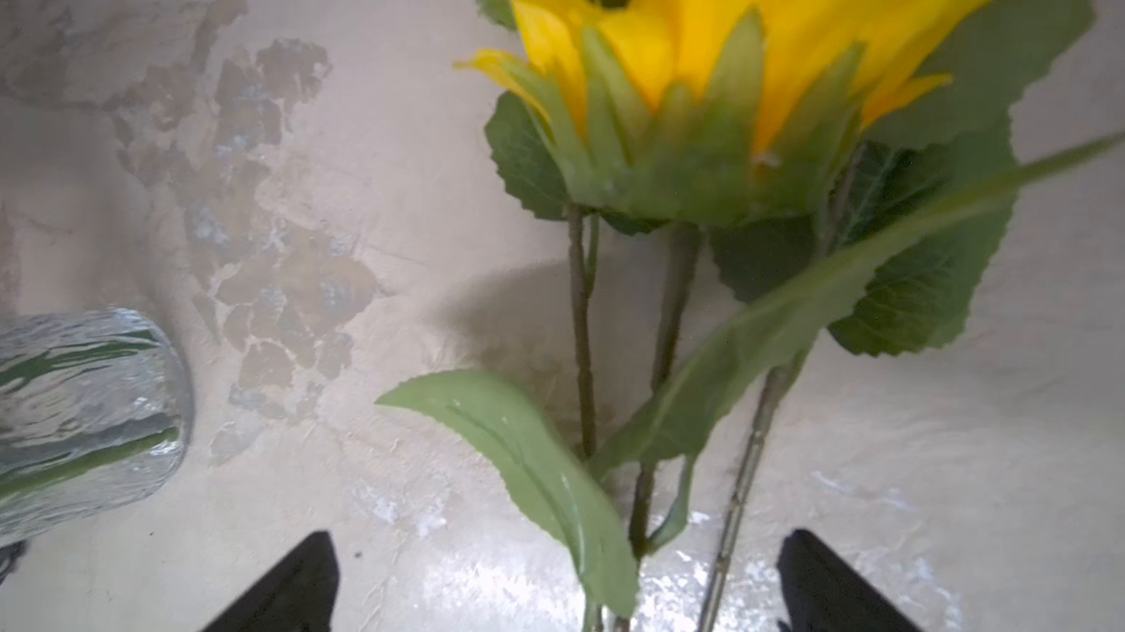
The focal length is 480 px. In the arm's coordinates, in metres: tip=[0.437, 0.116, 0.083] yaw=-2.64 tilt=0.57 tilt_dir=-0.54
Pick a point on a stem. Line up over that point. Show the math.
Stem: at (677, 298)
Where the gripper would land: (590, 519)
Gap right in the picture ≈ 0.018 m
Gap up in the picture ≈ 0.050 m
Picture right, in the arm's axes = (cos(yaw), sin(yaw)) = (cos(-2.64), sin(-2.64)) = (-0.877, -0.481)
Picture up, in the arm's axes = (-sin(yaw), cos(yaw)) = (0.481, -0.877)
Move = gap right * picture right + gap up * picture up = 0.018 * (-0.877, -0.481) + 0.050 * (0.481, -0.877) = (0.008, -0.053) m
Target = tip + move = (0.437, 0.116) + (0.008, -0.053) = (0.445, 0.063) m
Distance to move = sqrt(0.008^2 + (-0.053)^2) = 0.054 m
Already lined up (within 0.02 m)? 0.054 >= 0.02, so no
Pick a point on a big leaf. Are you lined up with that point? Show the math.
Big leaf: at (588, 532)
Where the gripper would land: (590, 519)
Gap right in the picture ≈ -0.001 m
Gap up in the picture ≈ -0.004 m
Picture right, in the arm's axes = (cos(yaw), sin(yaw)) = (cos(-2.64), sin(-2.64)) = (-0.877, -0.481)
Picture up, in the arm's axes = (-sin(yaw), cos(yaw)) = (0.481, -0.877)
Move = gap right * picture right + gap up * picture up = -0.001 * (-0.877, -0.481) + (-0.004) * (0.481, -0.877) = (-0.001, 0.004) m
Target = tip + move = (0.437, 0.116) + (-0.001, 0.004) = (0.436, 0.120) m
Distance to move = sqrt((-0.001)^2 + 0.004^2) = 0.004 m
Lined up (within 0.02 m)? 0.004 < 0.02, so yes
